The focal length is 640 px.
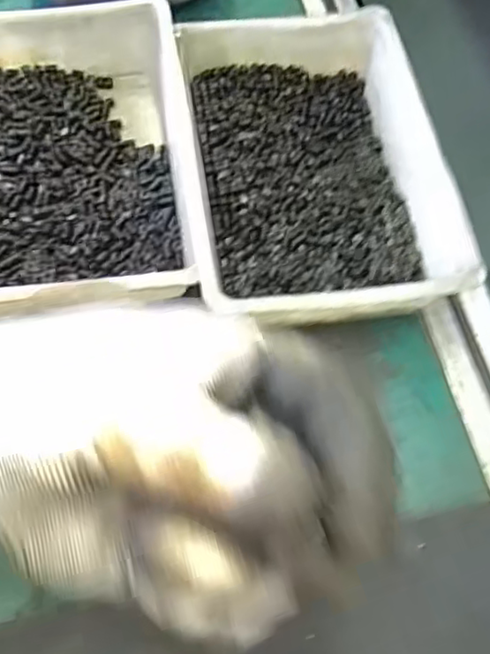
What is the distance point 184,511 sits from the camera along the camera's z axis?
146mm

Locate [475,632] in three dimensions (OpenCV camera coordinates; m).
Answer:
(0.105, 0.139, 0.296)

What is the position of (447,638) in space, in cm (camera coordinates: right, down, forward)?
(9.2, 14.1, 29.5)

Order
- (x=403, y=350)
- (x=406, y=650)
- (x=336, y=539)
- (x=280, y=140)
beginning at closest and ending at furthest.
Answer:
(x=336, y=539) → (x=406, y=650) → (x=403, y=350) → (x=280, y=140)

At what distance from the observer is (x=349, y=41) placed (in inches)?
15.88

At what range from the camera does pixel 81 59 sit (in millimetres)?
413

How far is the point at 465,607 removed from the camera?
0.983ft

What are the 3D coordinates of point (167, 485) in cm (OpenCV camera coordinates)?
(-1.8, 3.6, 14.6)

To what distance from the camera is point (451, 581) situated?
304mm

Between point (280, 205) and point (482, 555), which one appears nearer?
point (482, 555)

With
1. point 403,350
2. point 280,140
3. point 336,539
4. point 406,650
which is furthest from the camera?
point 280,140

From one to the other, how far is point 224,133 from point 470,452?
0.23 metres

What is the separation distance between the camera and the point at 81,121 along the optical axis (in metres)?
0.40

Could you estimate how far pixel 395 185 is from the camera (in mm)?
385

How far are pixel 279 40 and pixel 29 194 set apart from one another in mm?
182

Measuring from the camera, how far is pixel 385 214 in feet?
1.22

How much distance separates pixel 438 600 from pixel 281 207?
0.22 m

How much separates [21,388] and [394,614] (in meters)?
0.21

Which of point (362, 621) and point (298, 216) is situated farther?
point (298, 216)

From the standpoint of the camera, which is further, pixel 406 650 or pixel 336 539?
pixel 406 650

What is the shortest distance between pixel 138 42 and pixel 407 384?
27.2 centimetres

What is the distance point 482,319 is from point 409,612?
15.9 centimetres

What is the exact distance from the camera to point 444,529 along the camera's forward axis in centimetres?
30.9
